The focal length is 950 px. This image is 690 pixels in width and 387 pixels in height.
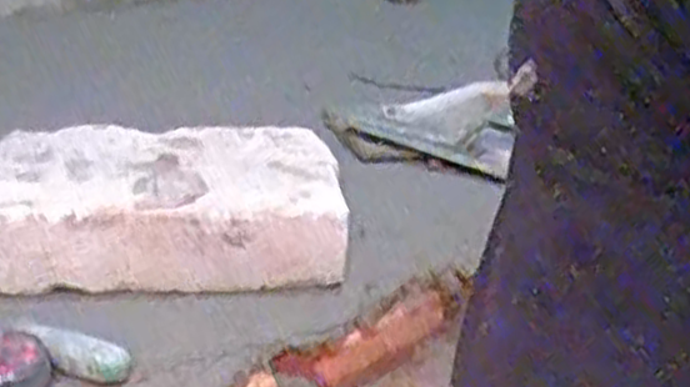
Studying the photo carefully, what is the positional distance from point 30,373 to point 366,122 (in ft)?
1.970

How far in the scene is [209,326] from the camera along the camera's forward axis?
0.784 m

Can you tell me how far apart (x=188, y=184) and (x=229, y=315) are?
4.55 inches

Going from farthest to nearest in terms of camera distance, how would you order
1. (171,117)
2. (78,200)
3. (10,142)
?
(171,117) > (10,142) > (78,200)

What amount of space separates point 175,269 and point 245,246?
0.194 feet

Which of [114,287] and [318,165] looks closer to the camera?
[114,287]

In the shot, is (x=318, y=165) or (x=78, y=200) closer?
(x=78, y=200)

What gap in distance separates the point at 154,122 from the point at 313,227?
0.915 m

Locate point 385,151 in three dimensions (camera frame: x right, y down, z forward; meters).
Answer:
(0.047, -0.049, 1.105)

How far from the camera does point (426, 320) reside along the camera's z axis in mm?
842

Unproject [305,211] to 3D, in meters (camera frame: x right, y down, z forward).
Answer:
(-0.032, 0.015, 0.781)

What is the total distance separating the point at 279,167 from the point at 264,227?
0.113 metres

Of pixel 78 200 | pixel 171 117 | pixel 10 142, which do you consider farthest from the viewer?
pixel 171 117

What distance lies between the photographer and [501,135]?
3.562 ft

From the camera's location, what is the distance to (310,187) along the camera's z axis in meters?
0.837

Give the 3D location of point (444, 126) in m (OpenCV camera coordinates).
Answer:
(0.117, -0.079, 1.120)

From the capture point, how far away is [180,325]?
77.6cm

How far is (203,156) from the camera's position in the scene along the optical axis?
2.824 ft

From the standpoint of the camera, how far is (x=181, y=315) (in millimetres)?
774

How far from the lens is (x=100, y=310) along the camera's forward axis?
754 millimetres

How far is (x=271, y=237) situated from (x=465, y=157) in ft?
1.210

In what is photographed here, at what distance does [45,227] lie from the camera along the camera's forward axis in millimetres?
749
